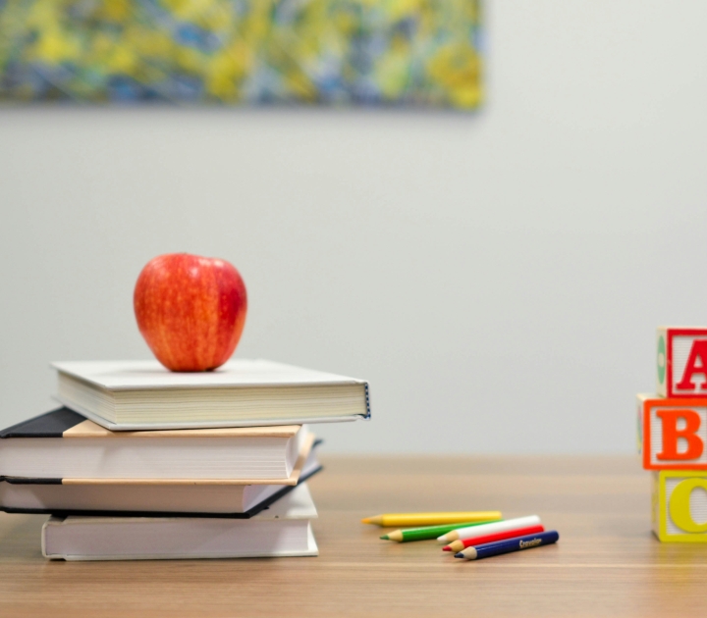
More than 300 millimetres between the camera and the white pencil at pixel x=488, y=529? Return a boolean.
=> True
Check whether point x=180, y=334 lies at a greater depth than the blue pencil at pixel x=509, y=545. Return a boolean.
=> True
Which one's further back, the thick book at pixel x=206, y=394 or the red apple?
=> Farther: the red apple
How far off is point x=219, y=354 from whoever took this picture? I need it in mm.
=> Maybe 786 millimetres.
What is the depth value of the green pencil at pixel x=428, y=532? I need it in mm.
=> I'd estimate 677 millimetres.
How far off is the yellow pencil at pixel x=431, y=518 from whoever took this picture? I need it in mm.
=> It's about 706 millimetres away.
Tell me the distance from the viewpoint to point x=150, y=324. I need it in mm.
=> 772 millimetres from the camera.
